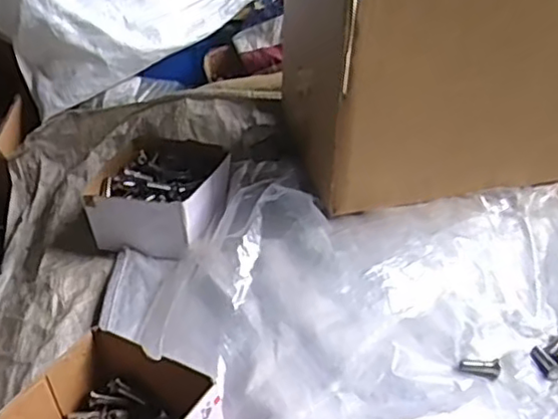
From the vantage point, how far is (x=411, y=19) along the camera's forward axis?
0.638m

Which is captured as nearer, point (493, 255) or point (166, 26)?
point (493, 255)

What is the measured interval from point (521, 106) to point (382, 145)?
15.9cm

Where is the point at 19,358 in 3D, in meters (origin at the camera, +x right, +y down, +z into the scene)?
(-0.277, 0.159, 0.680)

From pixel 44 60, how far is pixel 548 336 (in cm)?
77.5

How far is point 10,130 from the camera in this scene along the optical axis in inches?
38.91

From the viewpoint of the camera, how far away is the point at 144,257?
2.496 ft

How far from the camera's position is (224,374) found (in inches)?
23.72

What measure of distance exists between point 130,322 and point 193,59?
529 mm

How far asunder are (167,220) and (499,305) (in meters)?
0.369

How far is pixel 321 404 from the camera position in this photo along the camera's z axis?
1.904 feet

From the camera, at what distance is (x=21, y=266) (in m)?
0.839

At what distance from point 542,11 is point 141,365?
49.8 centimetres

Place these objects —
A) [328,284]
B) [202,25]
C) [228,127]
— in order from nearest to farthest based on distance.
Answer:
[328,284], [228,127], [202,25]

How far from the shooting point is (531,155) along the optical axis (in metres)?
0.813

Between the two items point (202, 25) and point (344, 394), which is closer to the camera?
point (344, 394)

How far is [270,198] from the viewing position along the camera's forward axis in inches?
28.66

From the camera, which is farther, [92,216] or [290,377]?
[92,216]

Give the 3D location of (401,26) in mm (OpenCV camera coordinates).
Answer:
(113, -169, 641)

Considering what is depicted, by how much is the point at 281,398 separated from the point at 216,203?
0.276 metres

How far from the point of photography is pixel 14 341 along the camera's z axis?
714 mm

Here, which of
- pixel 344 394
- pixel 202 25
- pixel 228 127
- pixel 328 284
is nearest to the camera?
pixel 344 394

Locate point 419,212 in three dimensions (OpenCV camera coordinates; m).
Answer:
(0.155, 0.005, 0.758)
